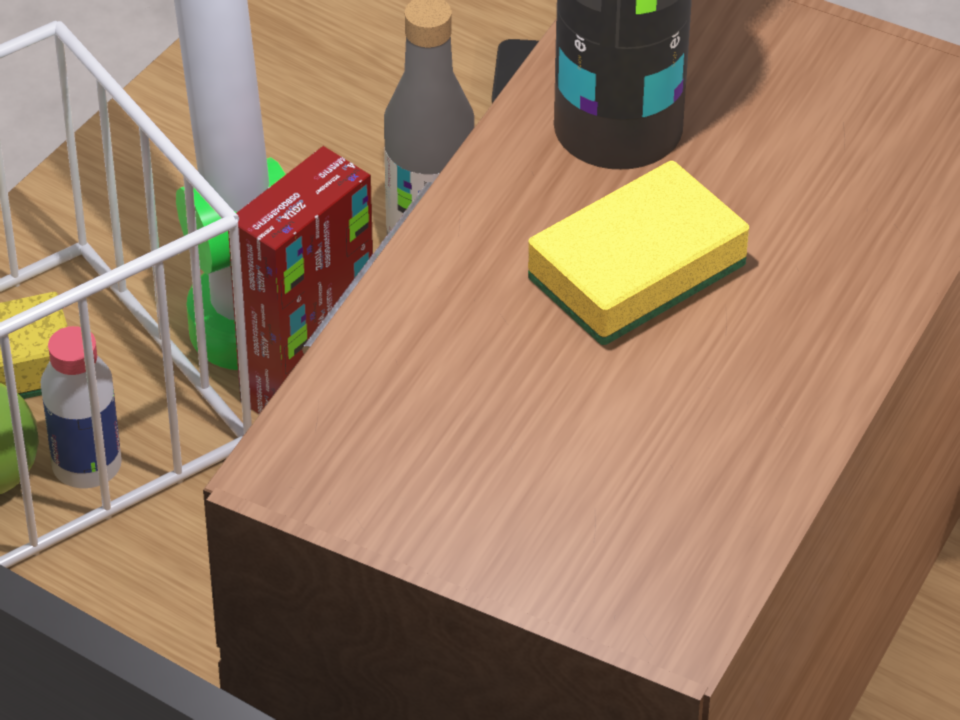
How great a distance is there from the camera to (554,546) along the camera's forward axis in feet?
5.82

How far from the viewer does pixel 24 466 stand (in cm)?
210.5

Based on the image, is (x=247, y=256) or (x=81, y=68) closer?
(x=247, y=256)

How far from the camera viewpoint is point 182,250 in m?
2.06

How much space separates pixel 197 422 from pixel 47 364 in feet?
0.35

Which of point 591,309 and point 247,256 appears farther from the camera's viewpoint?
point 247,256

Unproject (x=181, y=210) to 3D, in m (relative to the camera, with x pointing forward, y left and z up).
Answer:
(2.222, 0.195, 0.098)

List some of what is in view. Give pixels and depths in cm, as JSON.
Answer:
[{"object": "bottle", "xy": [76, 411], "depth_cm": 215.2}]

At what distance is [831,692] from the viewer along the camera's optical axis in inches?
78.75

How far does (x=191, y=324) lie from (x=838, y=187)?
0.52 meters

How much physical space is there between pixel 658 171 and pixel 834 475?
8.65 inches

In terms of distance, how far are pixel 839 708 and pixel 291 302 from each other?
433 mm

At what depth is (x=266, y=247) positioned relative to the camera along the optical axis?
83.42 inches

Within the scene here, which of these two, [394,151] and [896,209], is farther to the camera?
[394,151]

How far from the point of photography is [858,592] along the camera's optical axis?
6.459ft

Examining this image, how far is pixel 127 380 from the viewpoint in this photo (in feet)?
7.45

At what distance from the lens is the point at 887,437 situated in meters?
1.89

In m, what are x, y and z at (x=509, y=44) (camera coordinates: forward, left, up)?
(2.487, -0.022, 0.231)
